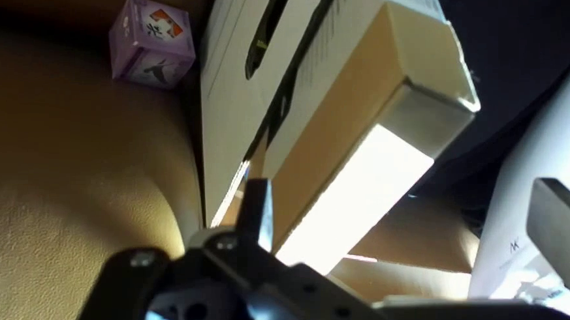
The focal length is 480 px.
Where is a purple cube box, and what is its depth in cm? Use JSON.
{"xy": [153, 43], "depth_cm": 44.6}
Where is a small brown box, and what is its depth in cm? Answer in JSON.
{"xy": [343, 89], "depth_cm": 19.1}
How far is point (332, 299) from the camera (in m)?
0.09
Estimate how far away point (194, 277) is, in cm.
11.1
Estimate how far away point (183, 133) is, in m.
0.45
